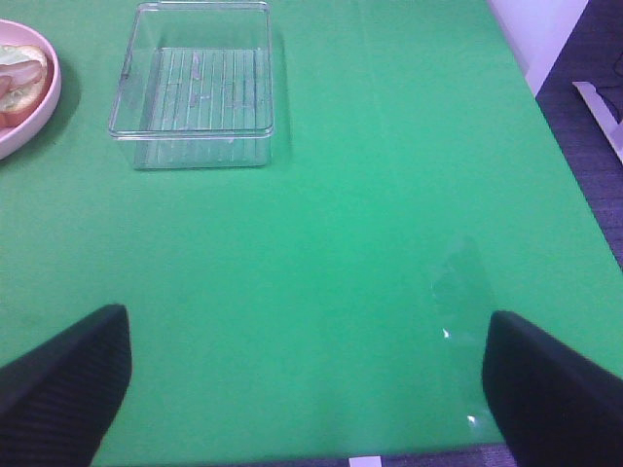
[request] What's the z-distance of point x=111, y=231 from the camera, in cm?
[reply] 39 cm
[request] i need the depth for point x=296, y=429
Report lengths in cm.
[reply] 31 cm
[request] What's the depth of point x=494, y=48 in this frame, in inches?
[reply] 22 in
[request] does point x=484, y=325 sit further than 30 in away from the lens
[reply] No
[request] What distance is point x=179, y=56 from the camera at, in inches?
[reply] 20 in
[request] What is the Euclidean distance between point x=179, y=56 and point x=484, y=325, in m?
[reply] 0.40 m
